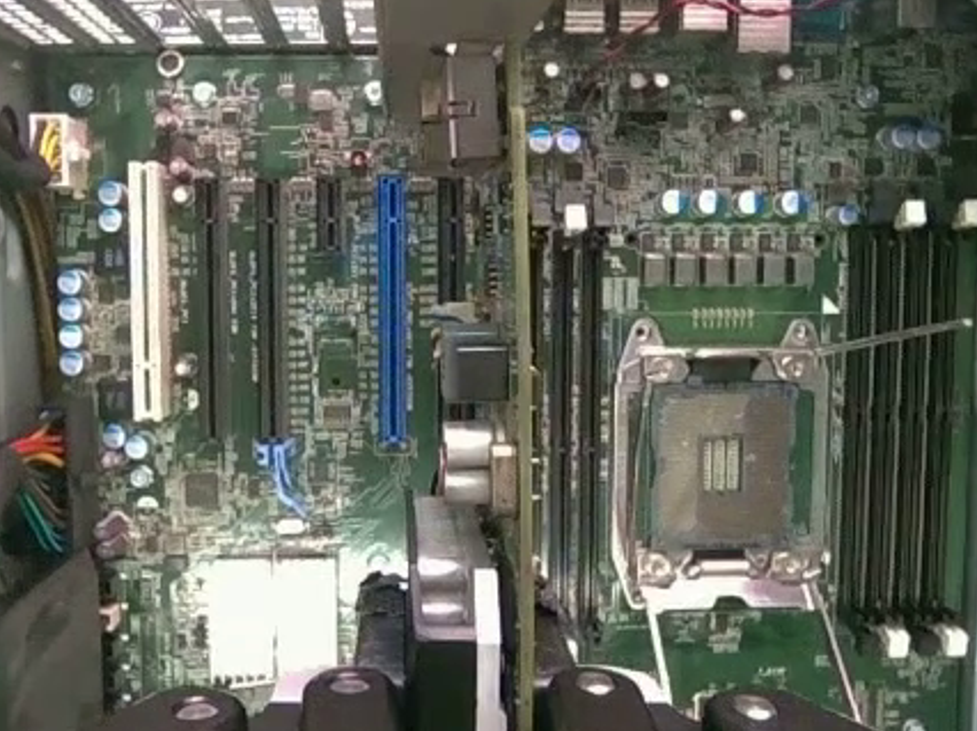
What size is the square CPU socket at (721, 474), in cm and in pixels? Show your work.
Real span ≈ 5.8 cm
Edges: (721, 386), (721, 548)
Span in the image = 548 - 386 = 162 px
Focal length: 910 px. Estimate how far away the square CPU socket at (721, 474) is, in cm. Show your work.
Depth = focal length * real span / span in the image = 910 * 5.8 / 162 = 32.6 cm
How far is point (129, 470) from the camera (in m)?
0.31
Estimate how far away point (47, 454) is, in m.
0.28
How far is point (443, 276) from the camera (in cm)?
30.9
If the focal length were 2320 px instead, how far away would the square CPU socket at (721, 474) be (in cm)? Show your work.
Depth = focal length * real span / span in the image = 2320 * 5.8 / 162 = 83.1 cm
